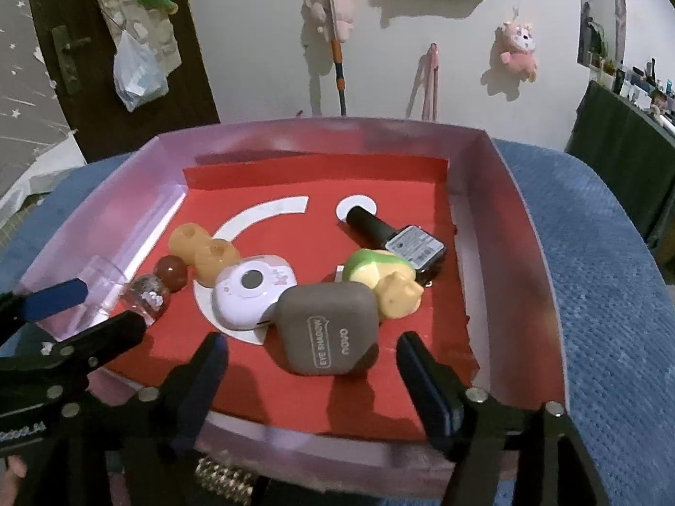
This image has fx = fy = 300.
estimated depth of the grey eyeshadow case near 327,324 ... 13.1cm
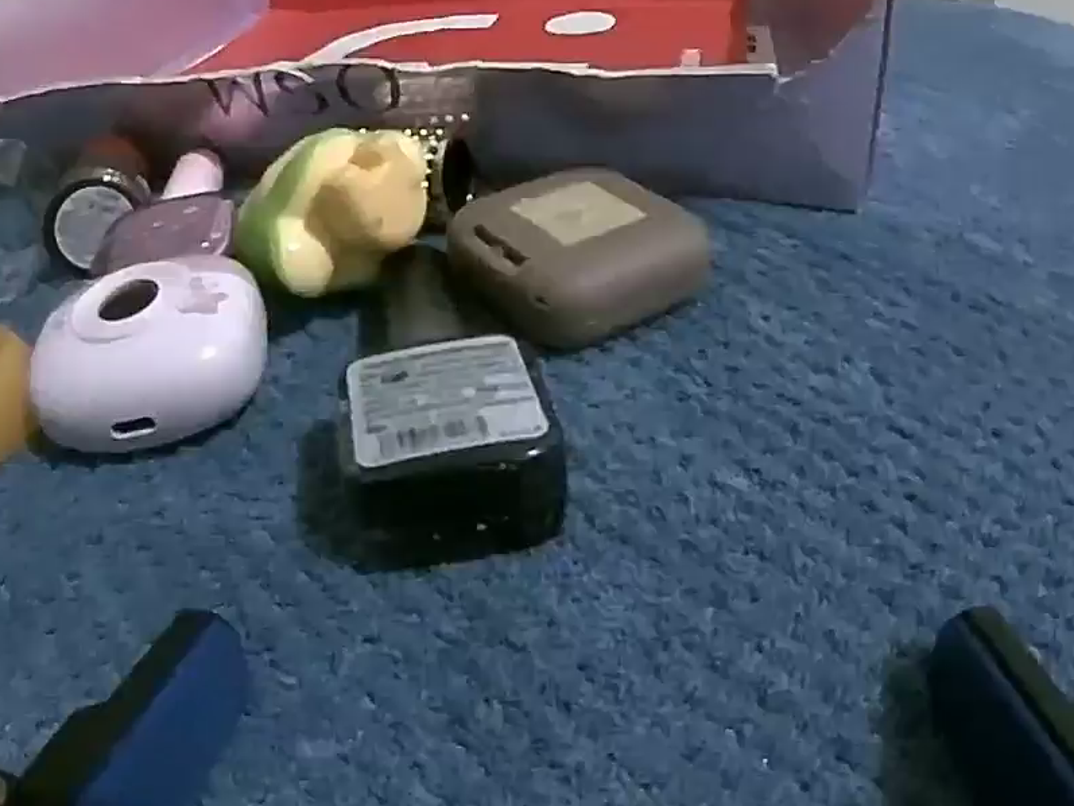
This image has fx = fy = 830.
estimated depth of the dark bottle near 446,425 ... 12.2cm
